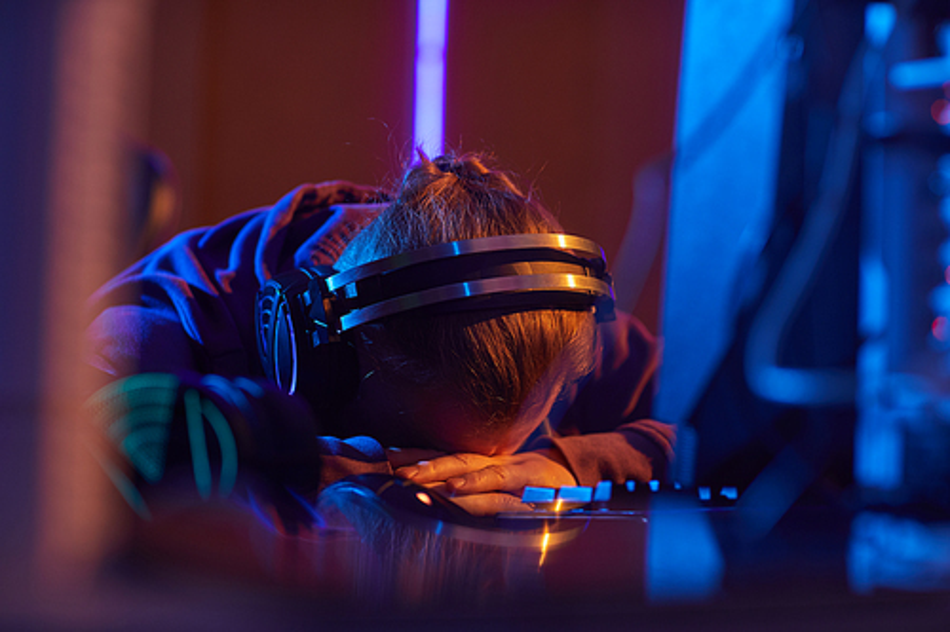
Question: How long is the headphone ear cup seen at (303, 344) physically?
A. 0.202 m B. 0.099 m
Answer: B. 0.099 m

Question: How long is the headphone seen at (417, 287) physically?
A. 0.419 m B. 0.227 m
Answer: B. 0.227 m

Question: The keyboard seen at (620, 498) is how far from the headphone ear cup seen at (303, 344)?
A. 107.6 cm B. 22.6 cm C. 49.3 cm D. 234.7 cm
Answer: B. 22.6 cm

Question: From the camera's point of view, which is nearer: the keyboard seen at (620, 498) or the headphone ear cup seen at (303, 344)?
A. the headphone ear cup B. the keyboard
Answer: B. the keyboard

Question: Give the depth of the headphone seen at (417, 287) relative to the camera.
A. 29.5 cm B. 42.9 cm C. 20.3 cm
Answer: B. 42.9 cm

